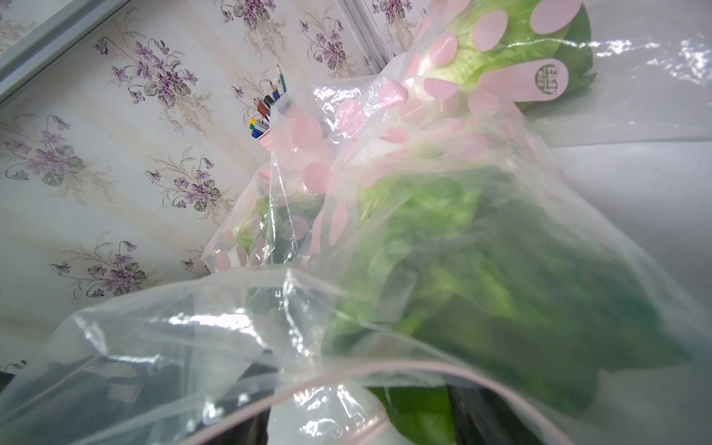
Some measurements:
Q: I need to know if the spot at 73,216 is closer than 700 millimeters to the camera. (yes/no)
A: yes
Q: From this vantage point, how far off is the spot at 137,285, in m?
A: 0.507 meters
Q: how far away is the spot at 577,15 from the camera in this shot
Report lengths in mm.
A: 154 millimeters
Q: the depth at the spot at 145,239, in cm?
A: 50.0 centimeters
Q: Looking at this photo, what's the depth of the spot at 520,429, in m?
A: 0.061 meters
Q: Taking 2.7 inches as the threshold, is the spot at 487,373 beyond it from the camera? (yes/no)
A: yes
